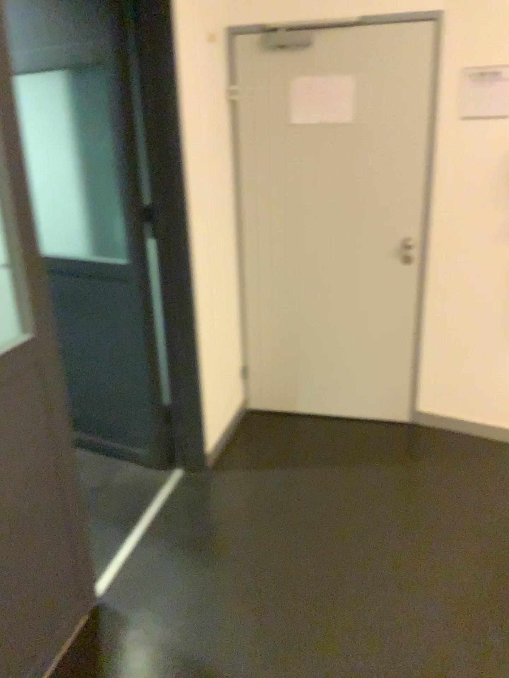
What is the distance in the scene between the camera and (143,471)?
2.81 m

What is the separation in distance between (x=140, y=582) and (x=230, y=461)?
0.88 meters

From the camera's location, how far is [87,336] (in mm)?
2732

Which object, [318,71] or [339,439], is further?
[339,439]

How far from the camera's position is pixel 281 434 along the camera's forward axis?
313 cm

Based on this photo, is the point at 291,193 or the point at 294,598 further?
the point at 291,193

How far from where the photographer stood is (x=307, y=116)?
2.79m

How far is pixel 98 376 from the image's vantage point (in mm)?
2779

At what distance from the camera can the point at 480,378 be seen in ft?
9.63

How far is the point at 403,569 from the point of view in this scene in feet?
7.02

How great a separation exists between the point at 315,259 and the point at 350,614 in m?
1.71

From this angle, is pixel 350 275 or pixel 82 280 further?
pixel 350 275

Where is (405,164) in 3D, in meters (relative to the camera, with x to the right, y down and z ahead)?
(0.73, -0.81, 2.77)

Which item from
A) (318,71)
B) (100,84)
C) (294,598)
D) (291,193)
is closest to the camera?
(294,598)

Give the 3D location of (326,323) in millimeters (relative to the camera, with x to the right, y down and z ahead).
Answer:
(395, -46, 3131)

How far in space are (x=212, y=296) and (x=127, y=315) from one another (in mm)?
553

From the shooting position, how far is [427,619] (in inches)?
75.7

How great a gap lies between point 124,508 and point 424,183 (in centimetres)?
206

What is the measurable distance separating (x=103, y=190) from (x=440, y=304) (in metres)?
1.72

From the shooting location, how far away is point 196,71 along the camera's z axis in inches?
105

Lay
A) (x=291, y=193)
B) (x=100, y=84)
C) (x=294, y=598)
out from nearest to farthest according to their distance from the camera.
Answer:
(x=294, y=598) < (x=100, y=84) < (x=291, y=193)

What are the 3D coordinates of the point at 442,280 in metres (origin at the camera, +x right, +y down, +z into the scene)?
(0.95, -0.25, 2.88)

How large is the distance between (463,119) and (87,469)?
2433mm
